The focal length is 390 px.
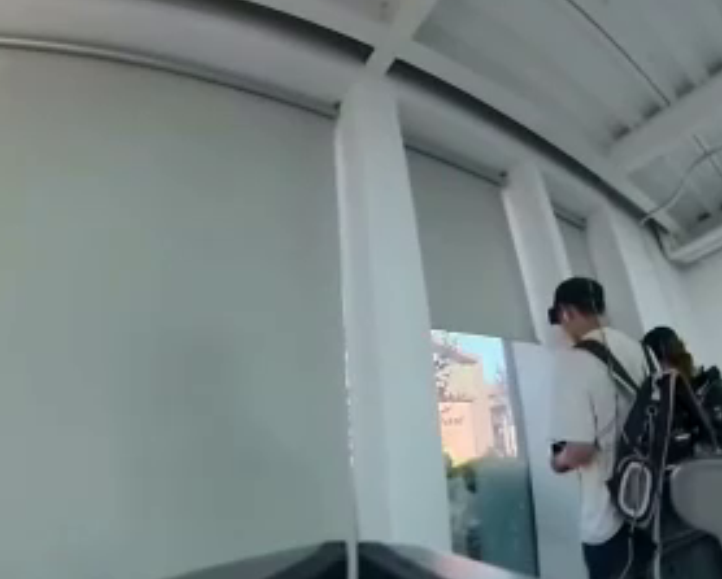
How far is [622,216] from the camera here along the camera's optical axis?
2596 mm

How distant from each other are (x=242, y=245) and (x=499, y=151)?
4.953ft

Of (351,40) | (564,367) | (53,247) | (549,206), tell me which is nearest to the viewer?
(53,247)

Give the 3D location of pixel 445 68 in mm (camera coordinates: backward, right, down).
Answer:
(-1694, 376, -1007)

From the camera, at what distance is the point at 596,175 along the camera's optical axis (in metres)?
2.524

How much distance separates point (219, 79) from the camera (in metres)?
1.447

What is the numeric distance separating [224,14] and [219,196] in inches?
30.35

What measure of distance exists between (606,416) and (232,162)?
145.9 centimetres

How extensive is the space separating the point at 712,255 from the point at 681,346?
7.084 ft

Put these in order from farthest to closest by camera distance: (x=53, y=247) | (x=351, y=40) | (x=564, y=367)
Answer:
(x=351, y=40), (x=564, y=367), (x=53, y=247)

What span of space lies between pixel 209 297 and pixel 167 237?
0.223m

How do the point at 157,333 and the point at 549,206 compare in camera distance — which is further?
the point at 549,206

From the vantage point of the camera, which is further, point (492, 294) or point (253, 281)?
point (492, 294)

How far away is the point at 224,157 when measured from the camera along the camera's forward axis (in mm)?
1320

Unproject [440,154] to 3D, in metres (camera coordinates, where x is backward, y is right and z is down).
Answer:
(-1.972, 0.398, -0.691)

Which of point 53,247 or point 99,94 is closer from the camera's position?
point 53,247

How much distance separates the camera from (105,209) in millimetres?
1040

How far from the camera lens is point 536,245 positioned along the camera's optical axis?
1915mm

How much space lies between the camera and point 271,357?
3.623 ft

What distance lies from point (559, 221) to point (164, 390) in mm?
2447

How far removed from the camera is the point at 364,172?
55.48 inches

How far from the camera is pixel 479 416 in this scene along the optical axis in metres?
1.528

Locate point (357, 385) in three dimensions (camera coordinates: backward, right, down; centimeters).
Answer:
(-116.0, -1.2, 28.9)
